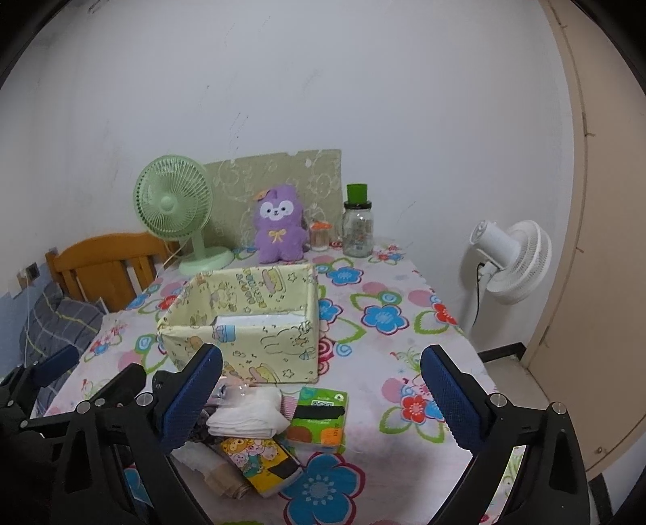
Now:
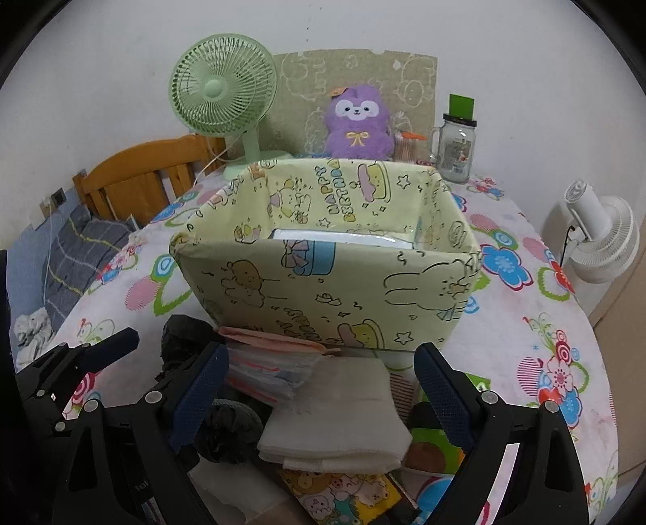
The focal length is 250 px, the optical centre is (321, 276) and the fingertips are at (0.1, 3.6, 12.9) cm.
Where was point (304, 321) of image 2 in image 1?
[230, 368]
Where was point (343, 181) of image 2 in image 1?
[254, 282]
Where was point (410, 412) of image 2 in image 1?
[294, 412]
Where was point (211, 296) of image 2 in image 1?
[180, 357]
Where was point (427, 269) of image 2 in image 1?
[279, 333]
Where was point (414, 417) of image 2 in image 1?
[295, 414]
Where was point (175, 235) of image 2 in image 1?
[159, 323]
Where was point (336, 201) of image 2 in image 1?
[252, 295]
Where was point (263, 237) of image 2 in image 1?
[209, 321]
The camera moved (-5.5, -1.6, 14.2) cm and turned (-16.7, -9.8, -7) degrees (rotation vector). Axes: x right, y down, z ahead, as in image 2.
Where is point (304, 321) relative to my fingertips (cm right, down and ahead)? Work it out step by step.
In image 1: (230, 368)
Lens distortion: too large to triangulate
Depth ≈ 16.7 cm
Right of the camera = (x - centre x) · depth / focal length = (304 - 321) · 16.7 / 250 = -1.1 cm
Down from the camera = (y - centre y) · depth / focal length = (321 - 276) · 16.7 / 250 = 3.0 cm
From the fingertips = (right, down, depth) - fingertips = (-1.1, 3.0, 16.7) - (0.1, 3.6, 12.9) = (-1.2, -0.6, 3.8) cm
Would the fingertips close on that exact spot? no
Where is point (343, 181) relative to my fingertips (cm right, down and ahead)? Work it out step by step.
In image 1: (254, 282)
Lens distortion: too large to triangulate
Depth ≈ 24.2 cm
Right of the camera ≈ 2.3 cm
Down from the camera ≈ -9.8 cm
From the fingertips = (right, down, depth) - fingertips = (2.3, -9.8, 24.2) - (0.1, 3.6, 12.9) = (2.2, -13.4, 11.3) cm
Would the fingertips close on that exact spot? no
